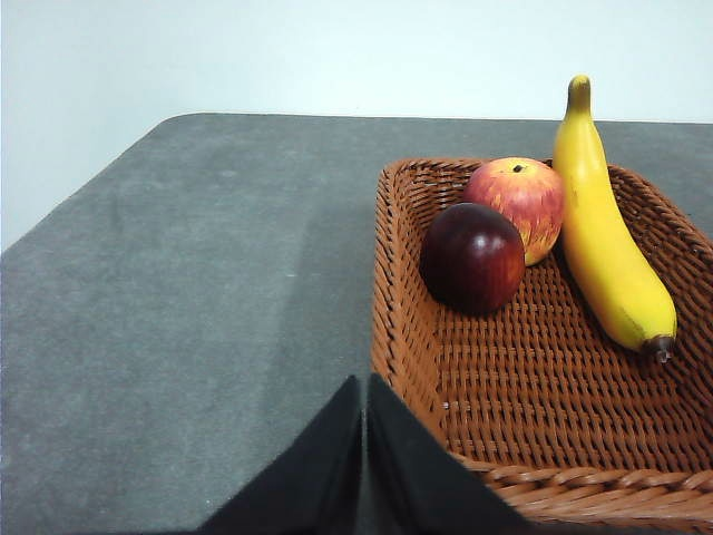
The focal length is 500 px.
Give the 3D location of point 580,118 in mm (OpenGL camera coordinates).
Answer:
(150, 104, -354)

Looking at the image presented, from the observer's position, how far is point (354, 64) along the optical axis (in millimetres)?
659

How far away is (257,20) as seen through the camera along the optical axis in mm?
632

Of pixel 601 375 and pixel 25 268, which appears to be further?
pixel 25 268

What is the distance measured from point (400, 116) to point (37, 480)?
59.3 centimetres

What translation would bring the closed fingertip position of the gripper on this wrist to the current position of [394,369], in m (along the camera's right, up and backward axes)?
(0.011, -0.012, -0.084)

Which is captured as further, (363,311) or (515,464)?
(363,311)

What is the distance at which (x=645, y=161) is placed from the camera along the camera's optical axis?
57.6 cm

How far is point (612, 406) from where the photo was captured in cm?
26.0

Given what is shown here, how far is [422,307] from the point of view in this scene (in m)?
0.301

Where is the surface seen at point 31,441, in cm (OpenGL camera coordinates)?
(-16.2, -8.4, -24.6)

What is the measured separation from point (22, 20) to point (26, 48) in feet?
0.112

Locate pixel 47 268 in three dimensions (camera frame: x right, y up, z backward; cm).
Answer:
(-23.3, 0.0, -37.3)

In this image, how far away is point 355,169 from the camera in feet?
1.784

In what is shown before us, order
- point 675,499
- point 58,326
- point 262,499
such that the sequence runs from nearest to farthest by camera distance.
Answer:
point 262,499 → point 675,499 → point 58,326

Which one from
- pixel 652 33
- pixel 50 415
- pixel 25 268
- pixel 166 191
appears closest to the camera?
pixel 50 415

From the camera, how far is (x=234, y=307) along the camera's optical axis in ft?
1.109

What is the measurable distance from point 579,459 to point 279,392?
0.153 m

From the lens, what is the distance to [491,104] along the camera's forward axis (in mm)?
689

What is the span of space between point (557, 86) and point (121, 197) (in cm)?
55.2

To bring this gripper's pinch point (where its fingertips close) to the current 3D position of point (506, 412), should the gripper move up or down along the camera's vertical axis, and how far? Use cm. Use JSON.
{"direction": "down", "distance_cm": 4.3}

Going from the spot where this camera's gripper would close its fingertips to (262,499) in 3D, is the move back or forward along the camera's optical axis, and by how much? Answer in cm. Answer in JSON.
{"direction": "back", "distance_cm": 5.0}

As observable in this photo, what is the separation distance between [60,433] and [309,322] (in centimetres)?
14.4

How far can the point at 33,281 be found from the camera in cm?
35.8

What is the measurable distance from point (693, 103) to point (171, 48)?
0.697m

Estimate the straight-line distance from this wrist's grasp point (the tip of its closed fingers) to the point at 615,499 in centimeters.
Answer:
10.3

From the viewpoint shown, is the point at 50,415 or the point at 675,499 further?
the point at 50,415
